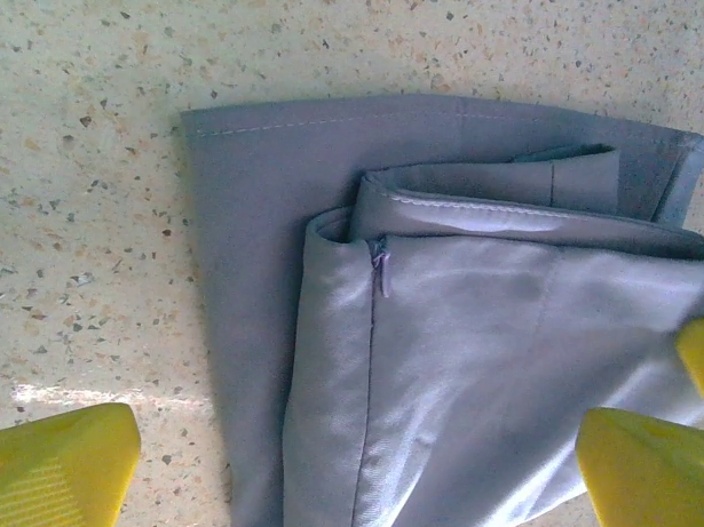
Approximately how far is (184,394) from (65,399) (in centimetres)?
3.7

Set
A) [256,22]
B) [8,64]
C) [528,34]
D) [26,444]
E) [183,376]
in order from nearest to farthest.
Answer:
[26,444] < [8,64] < [256,22] < [183,376] < [528,34]

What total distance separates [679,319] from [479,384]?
88 mm

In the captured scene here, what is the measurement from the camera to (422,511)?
0.672 feet

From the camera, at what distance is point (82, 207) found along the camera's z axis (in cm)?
12.9

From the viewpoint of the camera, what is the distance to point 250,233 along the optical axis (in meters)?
0.14

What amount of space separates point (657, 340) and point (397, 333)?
0.401 feet

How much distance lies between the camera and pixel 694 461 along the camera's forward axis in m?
0.07

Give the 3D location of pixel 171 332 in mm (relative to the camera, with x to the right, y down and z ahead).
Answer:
(-62, 23, 151)

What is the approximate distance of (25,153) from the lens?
0.12m

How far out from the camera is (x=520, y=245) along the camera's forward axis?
163 millimetres

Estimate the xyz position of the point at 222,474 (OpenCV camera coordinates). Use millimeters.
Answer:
(-52, 85, 176)

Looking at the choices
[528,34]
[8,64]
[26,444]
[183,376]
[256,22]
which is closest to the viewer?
[26,444]

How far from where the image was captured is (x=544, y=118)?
7.36 inches

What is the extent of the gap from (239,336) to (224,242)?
3.5cm

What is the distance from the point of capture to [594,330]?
185mm

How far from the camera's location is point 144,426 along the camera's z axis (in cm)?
15.6

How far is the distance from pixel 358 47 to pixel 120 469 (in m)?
0.14

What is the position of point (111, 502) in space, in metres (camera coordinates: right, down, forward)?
(-0.047, 0.047, 0.085)

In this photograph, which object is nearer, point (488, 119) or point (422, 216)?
point (422, 216)

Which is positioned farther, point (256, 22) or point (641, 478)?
point (256, 22)

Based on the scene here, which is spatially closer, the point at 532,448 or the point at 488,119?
the point at 488,119

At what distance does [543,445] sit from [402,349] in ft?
0.32
